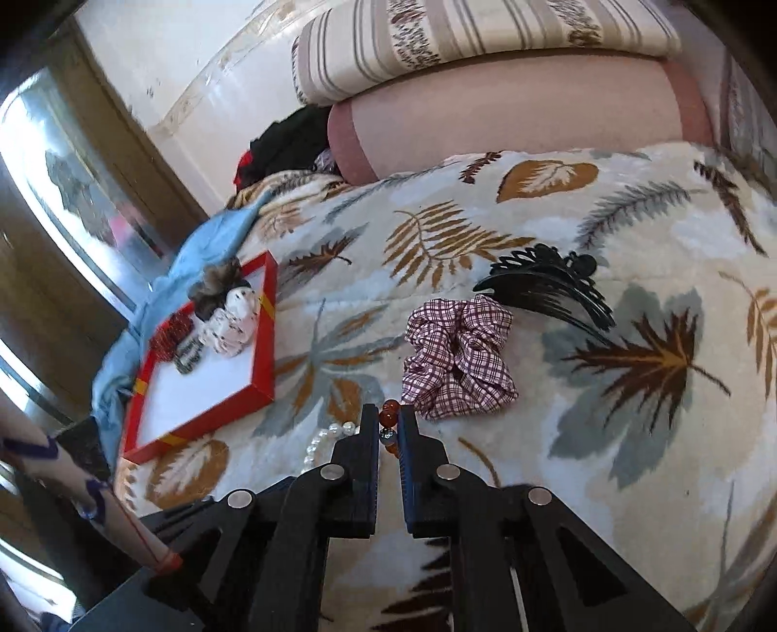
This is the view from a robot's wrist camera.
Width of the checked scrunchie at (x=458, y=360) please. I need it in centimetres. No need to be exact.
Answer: approximately 6 cm
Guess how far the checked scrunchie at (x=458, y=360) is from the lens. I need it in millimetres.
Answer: approximately 181 mm
